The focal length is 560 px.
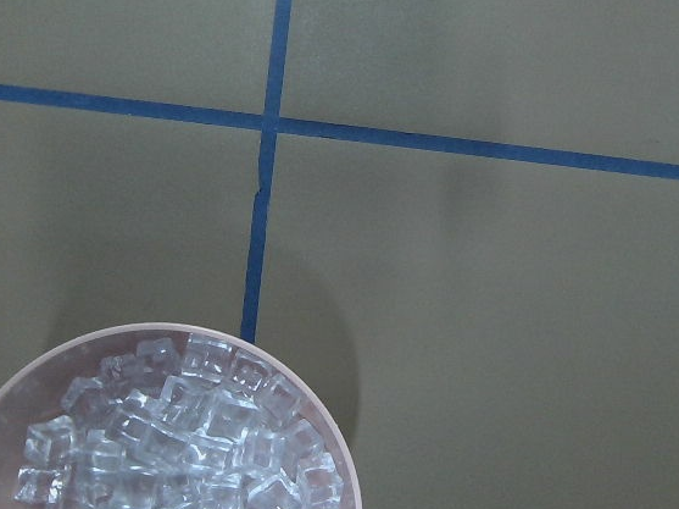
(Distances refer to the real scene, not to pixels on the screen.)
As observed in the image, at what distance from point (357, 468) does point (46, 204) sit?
0.266 metres

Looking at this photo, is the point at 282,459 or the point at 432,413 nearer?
the point at 282,459

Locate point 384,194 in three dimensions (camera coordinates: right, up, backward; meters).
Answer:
(0.030, 0.040, -0.376)

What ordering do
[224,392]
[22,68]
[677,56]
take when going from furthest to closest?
1. [677,56]
2. [22,68]
3. [224,392]

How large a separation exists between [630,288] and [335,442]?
0.238 meters

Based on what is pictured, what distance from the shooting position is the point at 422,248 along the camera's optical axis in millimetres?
377

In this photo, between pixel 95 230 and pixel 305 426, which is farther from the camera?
pixel 95 230

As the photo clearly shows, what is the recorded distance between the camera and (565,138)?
0.383m

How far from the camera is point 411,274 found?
377 mm

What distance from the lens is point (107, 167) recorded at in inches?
14.37

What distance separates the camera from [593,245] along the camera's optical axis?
38.4 cm

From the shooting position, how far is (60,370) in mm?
294

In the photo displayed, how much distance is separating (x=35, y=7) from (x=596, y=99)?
1.222 ft

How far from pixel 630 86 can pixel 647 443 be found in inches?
9.68

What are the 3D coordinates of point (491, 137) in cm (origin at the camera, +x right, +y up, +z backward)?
(10.2, 7.8, -38.0)

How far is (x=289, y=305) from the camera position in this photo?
1.219ft

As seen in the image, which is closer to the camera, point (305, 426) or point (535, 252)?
point (305, 426)

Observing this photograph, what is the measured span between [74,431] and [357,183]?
0.226 meters

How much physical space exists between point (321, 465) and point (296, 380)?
0.235 ft

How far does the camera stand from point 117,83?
14.39 inches

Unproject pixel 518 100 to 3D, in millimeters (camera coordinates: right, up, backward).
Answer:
(120, 103, -381)

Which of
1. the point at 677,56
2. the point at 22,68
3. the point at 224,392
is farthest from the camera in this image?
the point at 677,56

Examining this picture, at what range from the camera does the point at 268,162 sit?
37.1cm
